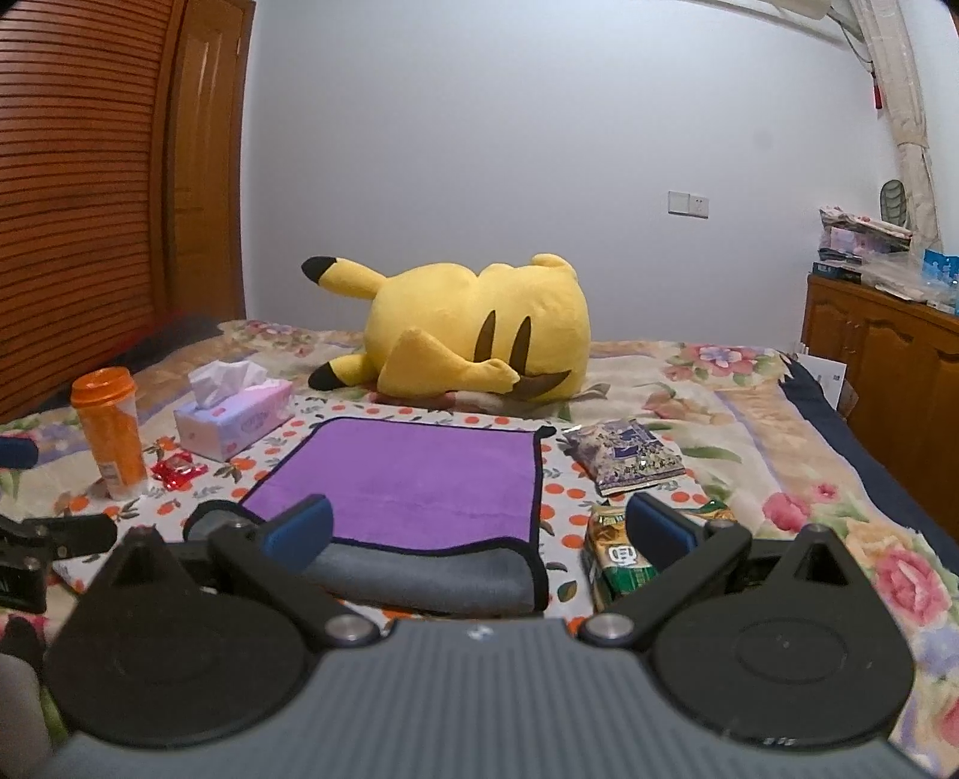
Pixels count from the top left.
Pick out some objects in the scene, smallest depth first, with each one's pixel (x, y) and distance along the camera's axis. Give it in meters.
green snack bag: [614, 568], 0.295 m
orange plastic bottle: [103, 399], 0.330 m
red candy wrapper: [176, 471], 0.431 m
purple cloth mat: [415, 486], 0.459 m
tissue box: [219, 432], 0.466 m
yellow plush toy: [522, 332], 0.688 m
wooden door: [832, 323], 1.325 m
white wall switch: [698, 205], 1.517 m
white wall switch: [678, 203], 1.530 m
wooden door: [204, 272], 1.641 m

